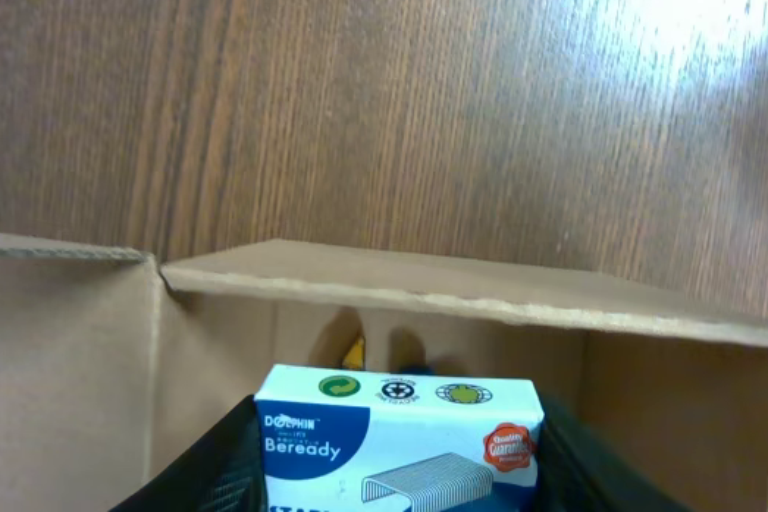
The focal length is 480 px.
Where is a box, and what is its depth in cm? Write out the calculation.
Pixel: (391, 443)
Edge pixels: (261, 437), (536, 441)
Span in the image = sqrt((536 - 261)^2 + (441 - 437)^2) = 275 px
True span: about 4.7 cm
Distance from the camera = focal length * true span / span in the image = 480 * 4.7 / 275 = 8.2 cm
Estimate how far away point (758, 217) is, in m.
0.20
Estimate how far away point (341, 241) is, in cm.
19.4
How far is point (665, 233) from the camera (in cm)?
19.6
